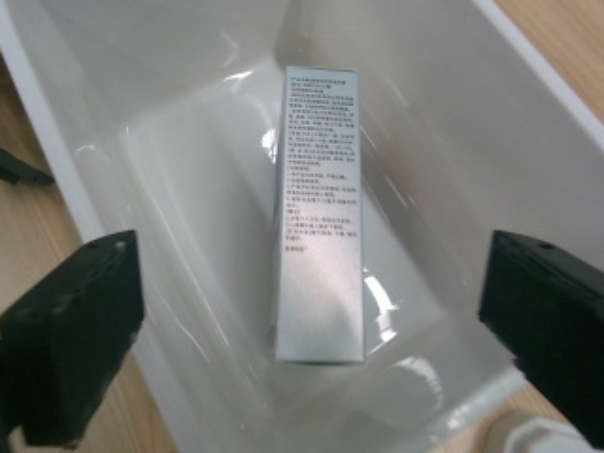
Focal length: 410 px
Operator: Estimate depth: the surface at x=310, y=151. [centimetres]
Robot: It's about 17.5 centimetres away.
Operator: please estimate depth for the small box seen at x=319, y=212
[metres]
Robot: Around 0.168 metres.
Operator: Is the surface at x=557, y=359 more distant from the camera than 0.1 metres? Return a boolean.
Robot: False
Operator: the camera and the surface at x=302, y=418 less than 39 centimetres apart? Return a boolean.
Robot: True
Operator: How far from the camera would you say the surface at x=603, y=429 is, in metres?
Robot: Depth: 0.068 metres.
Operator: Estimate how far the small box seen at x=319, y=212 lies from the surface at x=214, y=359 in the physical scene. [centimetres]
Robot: The distance is about 12.7 centimetres.
